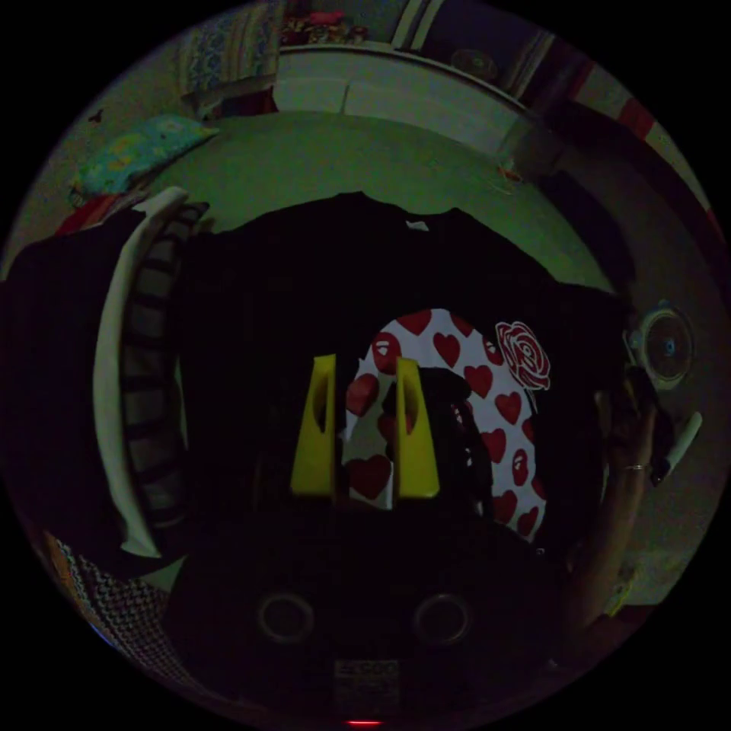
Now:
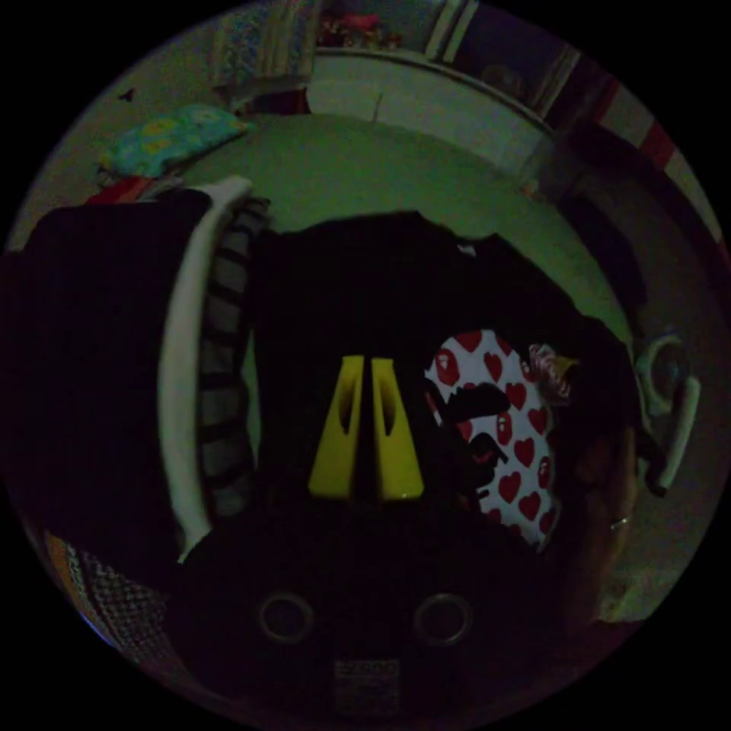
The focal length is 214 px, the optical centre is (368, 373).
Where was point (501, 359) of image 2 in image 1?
[458, 340]
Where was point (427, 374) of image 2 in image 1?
[362, 363]
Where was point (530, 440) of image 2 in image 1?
[499, 431]
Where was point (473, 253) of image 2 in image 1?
[424, 229]
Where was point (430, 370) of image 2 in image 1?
[366, 358]
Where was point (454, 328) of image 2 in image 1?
[401, 310]
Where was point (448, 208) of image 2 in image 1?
[401, 186]
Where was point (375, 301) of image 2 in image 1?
[303, 289]
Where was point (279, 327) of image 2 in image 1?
[207, 326]
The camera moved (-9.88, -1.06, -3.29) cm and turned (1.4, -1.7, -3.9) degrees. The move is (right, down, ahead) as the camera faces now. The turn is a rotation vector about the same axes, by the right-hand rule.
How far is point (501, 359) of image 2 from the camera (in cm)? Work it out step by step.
In image 1: (458, 340)
Lens distortion: too large to triangulate
Depth ≈ 39.5 cm
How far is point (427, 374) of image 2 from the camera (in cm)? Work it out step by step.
In image 1: (362, 363)
Lens distortion: small
Without the rotation = (362, 363) rotated by (-1.4, 1.7, 3.9) degrees = (369, 368)
Shift in x = 369 - 427 = -58 px
Pixels from centre = 369 - 368 = 1 px
Depth = (focal length * move right - pixels from centre * move ahead) / shift = (214 * (-9.88) - 1 * (-3.29)) / (-58) = (-2114.32 - (-3.29)) / (-58) = -2111.03 / (-58) = 36.4 cm
